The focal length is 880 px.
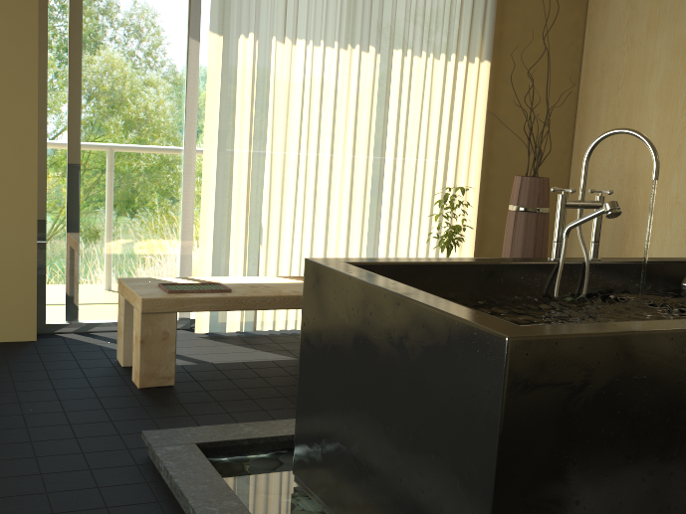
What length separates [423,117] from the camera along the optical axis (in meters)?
5.19

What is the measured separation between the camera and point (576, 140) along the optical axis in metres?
5.69

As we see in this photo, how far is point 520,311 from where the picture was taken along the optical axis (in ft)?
8.81

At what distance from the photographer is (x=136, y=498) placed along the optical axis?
265 cm

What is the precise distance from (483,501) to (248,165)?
321 centimetres

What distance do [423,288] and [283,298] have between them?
1.30 m

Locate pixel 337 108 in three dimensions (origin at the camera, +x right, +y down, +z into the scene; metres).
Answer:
(-0.03, -0.83, 4.95)

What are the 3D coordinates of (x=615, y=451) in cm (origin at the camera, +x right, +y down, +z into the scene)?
(60, 43, 194)

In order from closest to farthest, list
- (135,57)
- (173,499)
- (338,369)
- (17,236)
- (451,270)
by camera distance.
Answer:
(338,369)
(173,499)
(451,270)
(17,236)
(135,57)

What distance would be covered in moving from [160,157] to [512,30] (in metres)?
2.26

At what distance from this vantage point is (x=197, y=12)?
4749 millimetres

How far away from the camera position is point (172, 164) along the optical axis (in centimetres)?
482

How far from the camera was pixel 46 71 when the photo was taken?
4.47 metres

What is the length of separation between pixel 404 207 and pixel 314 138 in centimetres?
70

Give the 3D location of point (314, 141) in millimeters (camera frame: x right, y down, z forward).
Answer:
(-162, -641, 4925)

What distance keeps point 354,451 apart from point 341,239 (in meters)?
2.76

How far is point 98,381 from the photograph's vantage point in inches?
151

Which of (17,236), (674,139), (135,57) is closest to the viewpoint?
(17,236)

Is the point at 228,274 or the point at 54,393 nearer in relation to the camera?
the point at 54,393

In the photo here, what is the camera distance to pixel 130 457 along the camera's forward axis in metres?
2.98

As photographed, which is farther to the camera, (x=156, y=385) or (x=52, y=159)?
(x=52, y=159)

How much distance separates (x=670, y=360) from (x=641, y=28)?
372 cm

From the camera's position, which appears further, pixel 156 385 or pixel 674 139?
pixel 674 139
